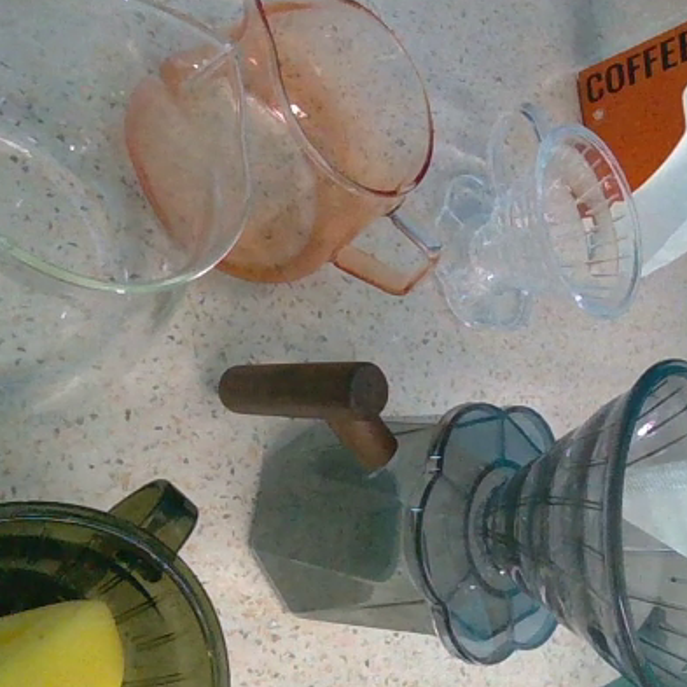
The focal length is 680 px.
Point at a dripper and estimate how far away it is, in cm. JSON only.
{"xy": [546, 226], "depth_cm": 32.9}
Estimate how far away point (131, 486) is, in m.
0.253
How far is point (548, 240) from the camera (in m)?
0.329
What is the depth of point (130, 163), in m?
0.267
